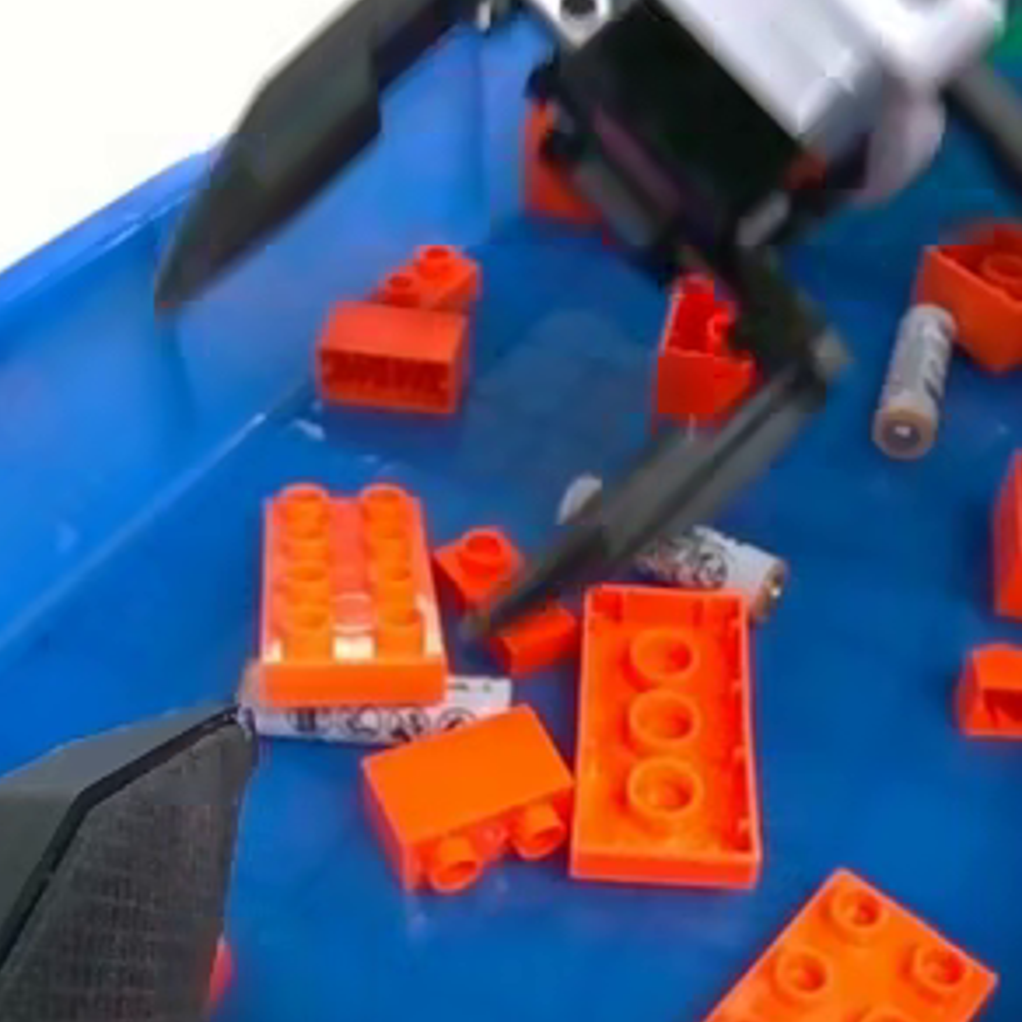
Grasp planning: width of the orange bricks at (670, 729) (m)? Format: JSON
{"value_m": 0.028}
Which one is more distant from the lens: the batteries at (915, 379) or the orange bricks at (670, 729)? Format: JSON
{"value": "batteries"}
